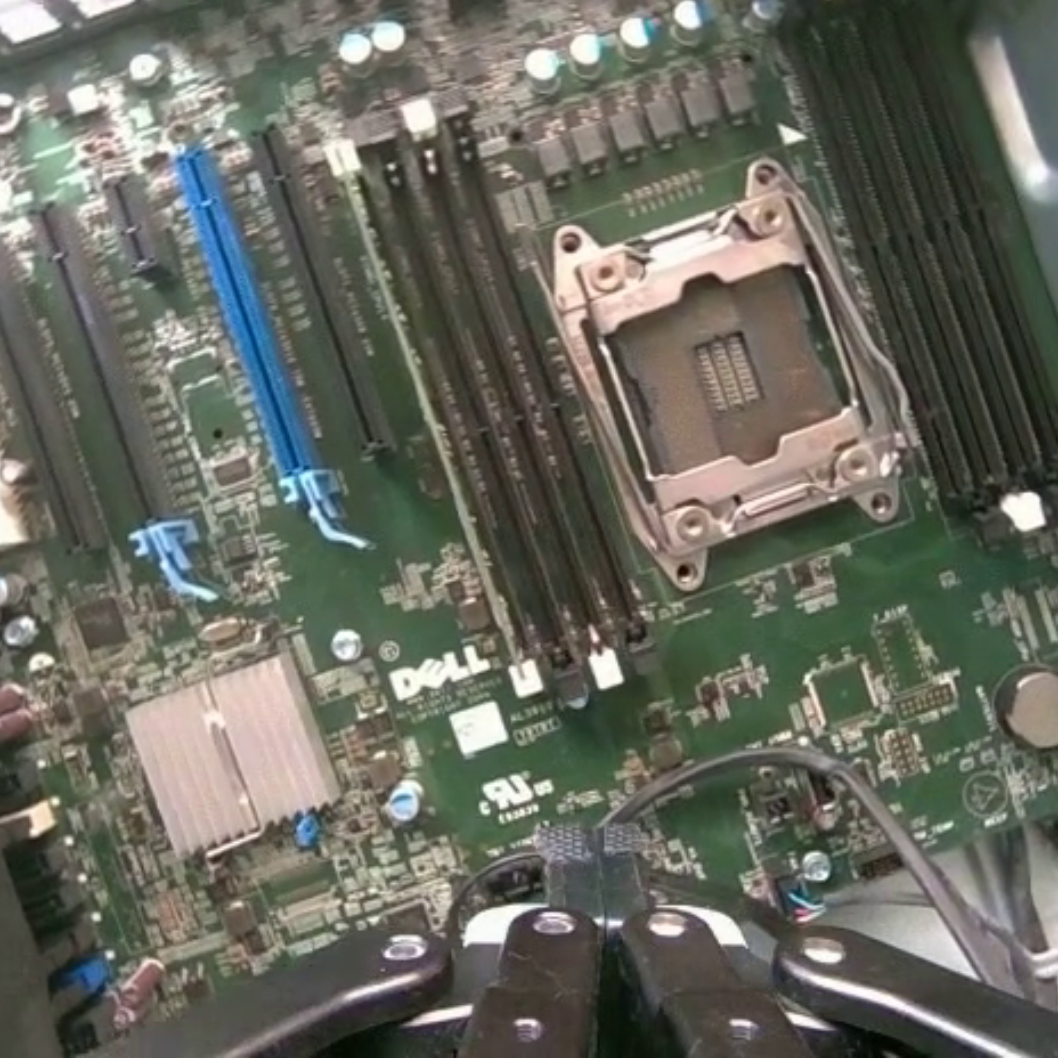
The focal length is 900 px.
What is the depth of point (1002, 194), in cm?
24.4
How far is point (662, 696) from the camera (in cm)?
24.4
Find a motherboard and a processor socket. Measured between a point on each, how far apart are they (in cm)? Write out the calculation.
Motherboard: pixel (429, 407), depth ≈ 23.6 cm
Processor socket: pixel (744, 395), depth ≈ 24.2 cm
Difference in the image plane ≈ 8.4 cm
Depth difference = 24.2 - 23.6 = 0.6 cm
Straight-line distance = √(difference in the image plane² + depth difference²) = √(8.4² + 0.6²) = 8.4 cm
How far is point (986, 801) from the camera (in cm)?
24.6
